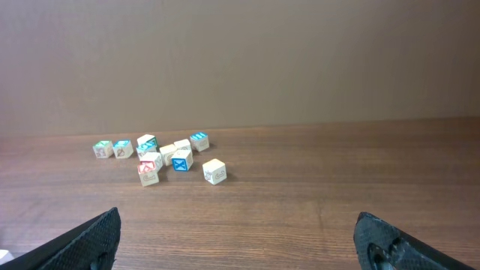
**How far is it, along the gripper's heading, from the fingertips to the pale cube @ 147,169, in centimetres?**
29.4 cm

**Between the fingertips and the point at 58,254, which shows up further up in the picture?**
the fingertips

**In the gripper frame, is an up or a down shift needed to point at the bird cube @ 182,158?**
down

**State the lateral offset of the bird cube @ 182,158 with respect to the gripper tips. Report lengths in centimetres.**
10.6 cm left

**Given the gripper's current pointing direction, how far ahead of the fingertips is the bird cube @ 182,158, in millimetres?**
325 mm

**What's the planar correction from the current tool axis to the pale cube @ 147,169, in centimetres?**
16.3 cm left; 16.5 cm down

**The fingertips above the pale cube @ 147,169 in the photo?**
no

